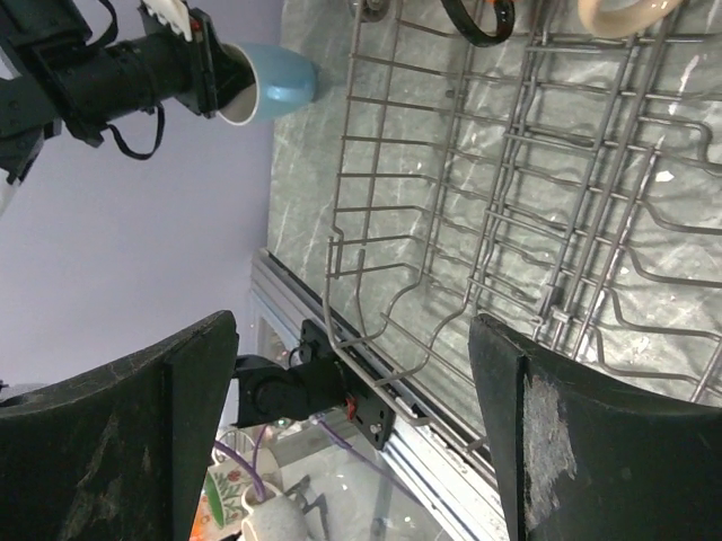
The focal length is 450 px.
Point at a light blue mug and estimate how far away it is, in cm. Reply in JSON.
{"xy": [284, 76], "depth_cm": 46.5}
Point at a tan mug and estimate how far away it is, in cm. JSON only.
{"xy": [625, 21], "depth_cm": 23.0}
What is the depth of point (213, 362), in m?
0.12
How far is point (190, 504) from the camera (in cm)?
10.5
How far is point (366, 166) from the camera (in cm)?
47.7
